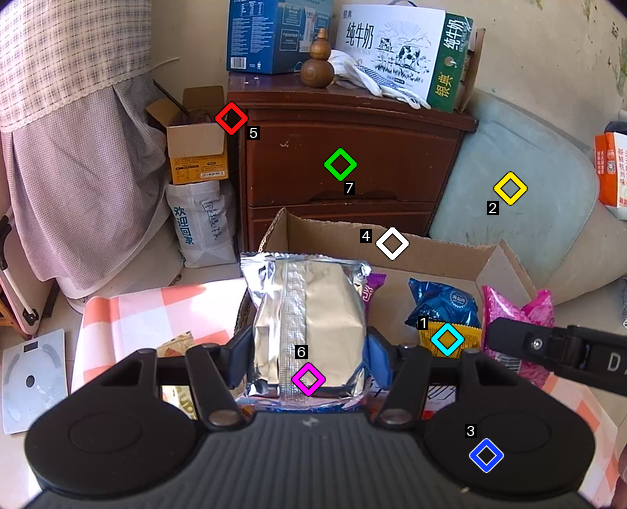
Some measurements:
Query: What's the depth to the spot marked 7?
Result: 50 cm
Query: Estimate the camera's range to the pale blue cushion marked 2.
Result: 43 cm
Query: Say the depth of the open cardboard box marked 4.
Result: 34 cm
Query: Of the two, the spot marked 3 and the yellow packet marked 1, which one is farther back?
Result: the yellow packet marked 1
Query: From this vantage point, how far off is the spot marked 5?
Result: 53 cm
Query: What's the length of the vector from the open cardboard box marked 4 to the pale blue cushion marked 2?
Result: 30 cm
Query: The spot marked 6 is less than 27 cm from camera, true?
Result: yep
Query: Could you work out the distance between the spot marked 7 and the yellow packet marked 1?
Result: 37 cm
